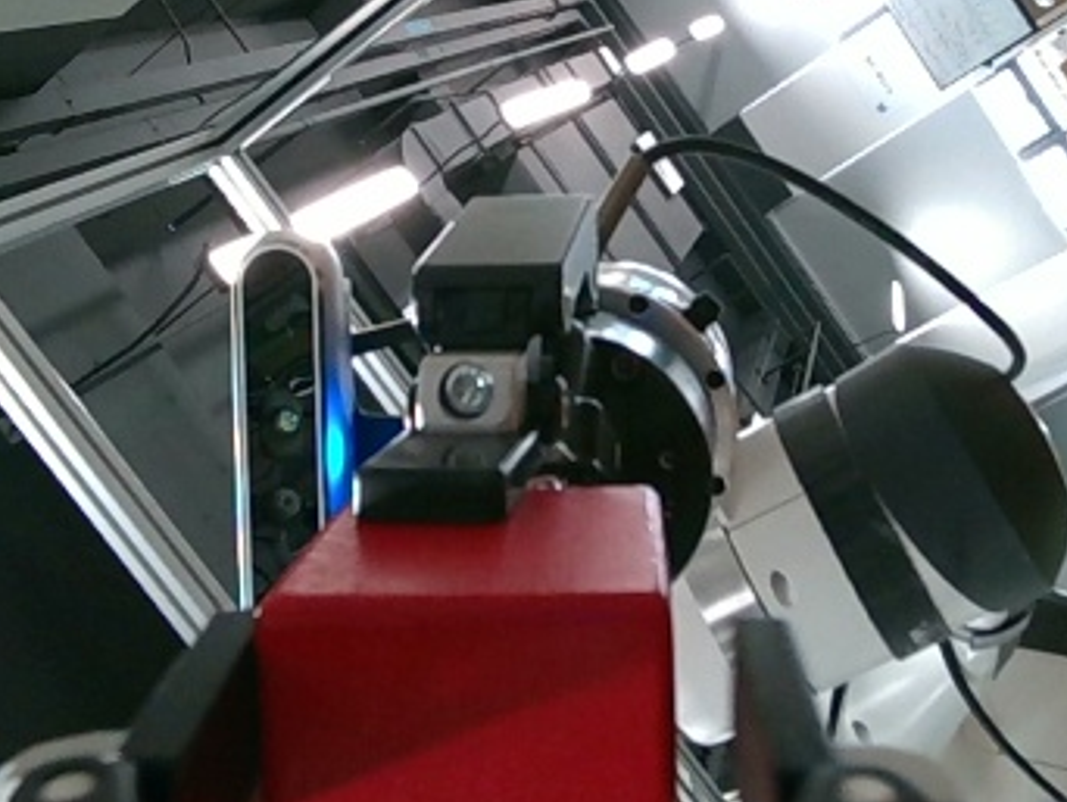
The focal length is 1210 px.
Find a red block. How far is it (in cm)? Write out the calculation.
Position in the image: (466, 681)
Edges: (263, 745), (671, 732)
Apparent size = sqrt((671 - 263)^2 + (745 - 732)^2) = 408 px
True size: about 4.8 cm
Depth = focal length * true size / apparent size = 1210 * 4.8 / 408 = 14.2 cm
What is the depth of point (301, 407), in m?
0.292
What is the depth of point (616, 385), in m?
0.348
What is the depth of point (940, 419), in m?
0.463
